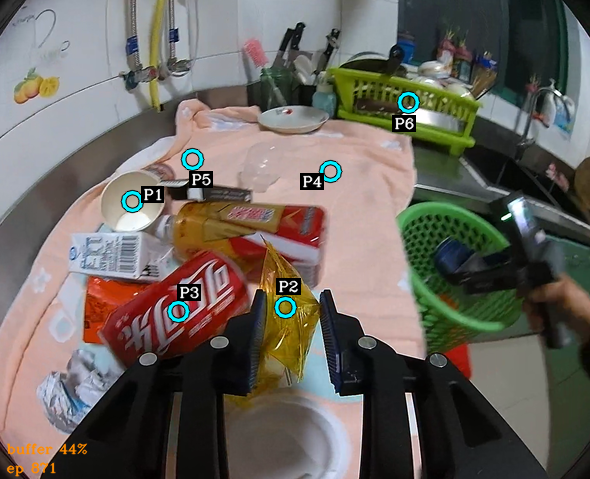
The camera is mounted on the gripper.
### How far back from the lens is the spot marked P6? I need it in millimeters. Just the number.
477

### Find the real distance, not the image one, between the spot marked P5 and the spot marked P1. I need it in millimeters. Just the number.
266

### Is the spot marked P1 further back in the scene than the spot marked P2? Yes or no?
Yes.

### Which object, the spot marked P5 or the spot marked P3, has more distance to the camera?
spot marked P5

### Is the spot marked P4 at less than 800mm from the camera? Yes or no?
Yes.

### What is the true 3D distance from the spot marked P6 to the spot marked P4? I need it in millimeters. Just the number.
327

